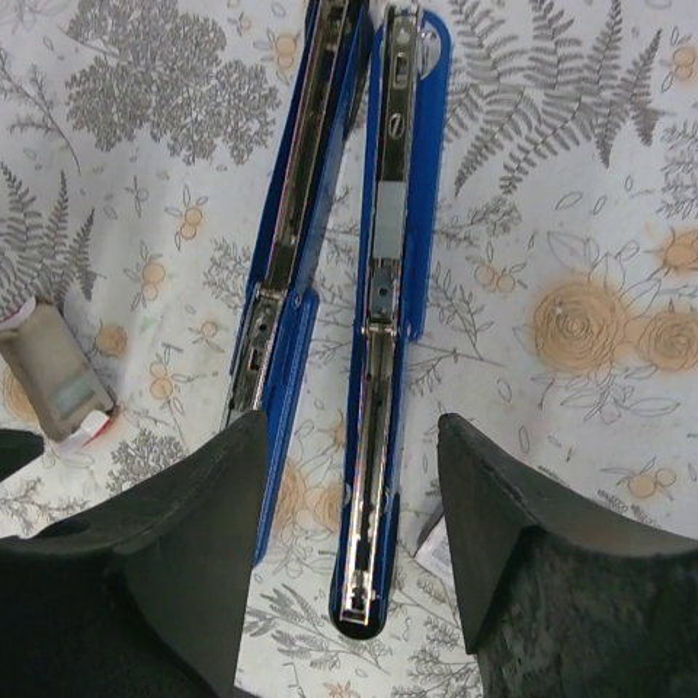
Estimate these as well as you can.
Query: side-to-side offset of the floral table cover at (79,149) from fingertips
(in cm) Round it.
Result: 15 cm left
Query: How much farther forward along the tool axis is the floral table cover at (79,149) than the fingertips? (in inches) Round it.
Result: 8 in
